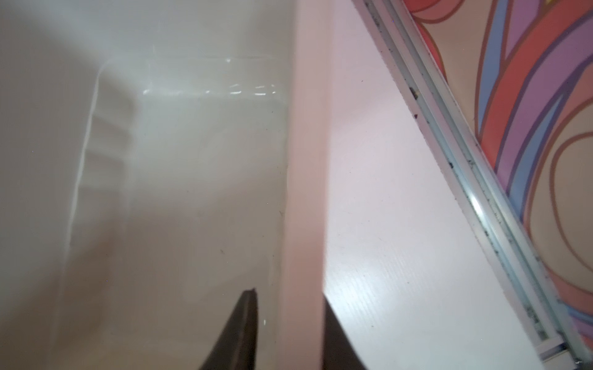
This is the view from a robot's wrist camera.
Looking through the camera, the spot at pixel (433,343) is about twenty-two centimetres away.
The spot at pixel (433,343) and the spot at pixel (436,125) sit about twenty-two centimetres from each other.
The actual distance between the spot at pixel (345,62) and the spot at pixel (495,229) is close to twenty-five centimetres.
Looking at the spot at pixel (245,320) and the spot at pixel (495,229), what sits nearer the lens is the spot at pixel (245,320).
Seen from the camera, the spot at pixel (365,273) lies at a depth of twenty-two centimetres.
